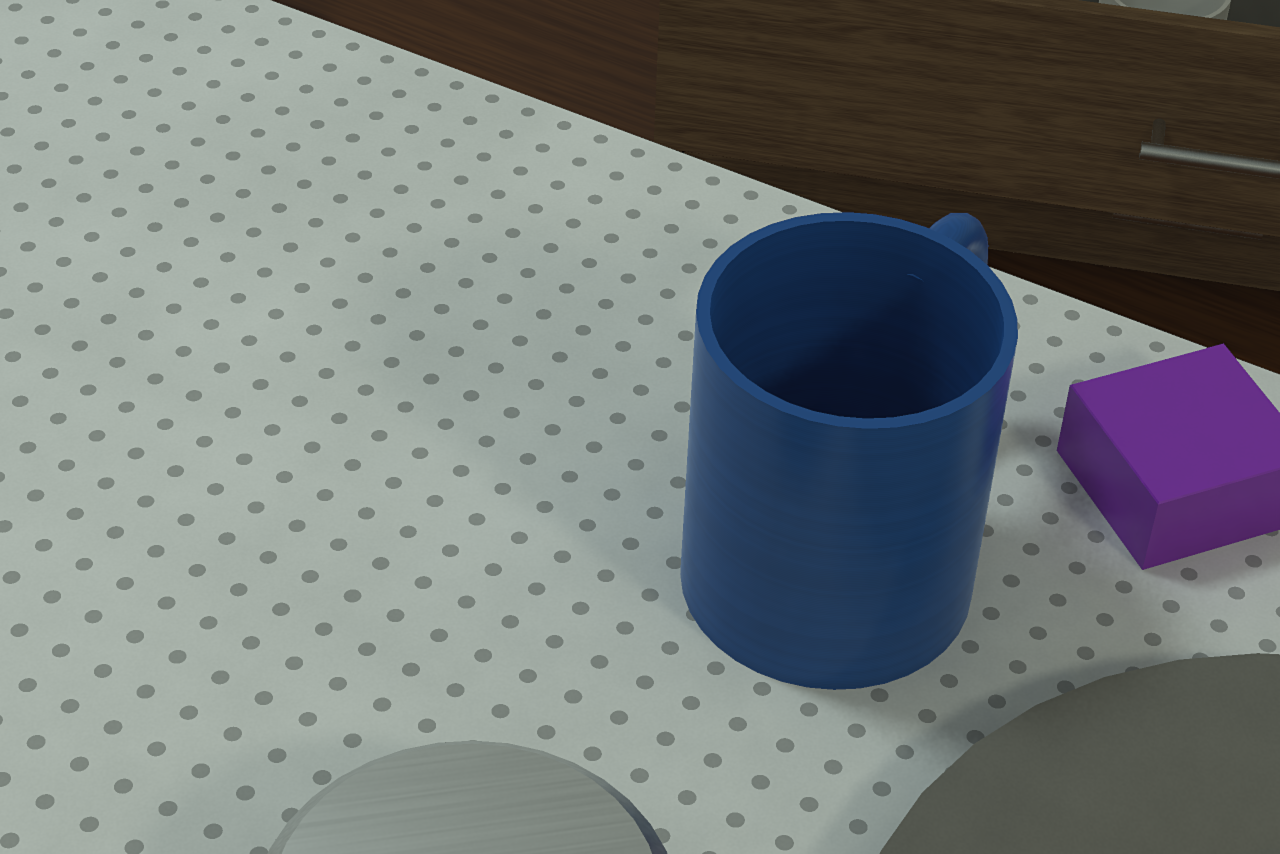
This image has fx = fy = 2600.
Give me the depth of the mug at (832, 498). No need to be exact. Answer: 55 cm
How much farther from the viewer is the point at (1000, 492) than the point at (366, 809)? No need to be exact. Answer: 12 cm
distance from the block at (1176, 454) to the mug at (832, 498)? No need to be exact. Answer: 11 cm
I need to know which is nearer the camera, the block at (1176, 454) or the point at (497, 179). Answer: the block at (1176, 454)
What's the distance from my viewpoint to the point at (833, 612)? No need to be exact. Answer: 58 cm
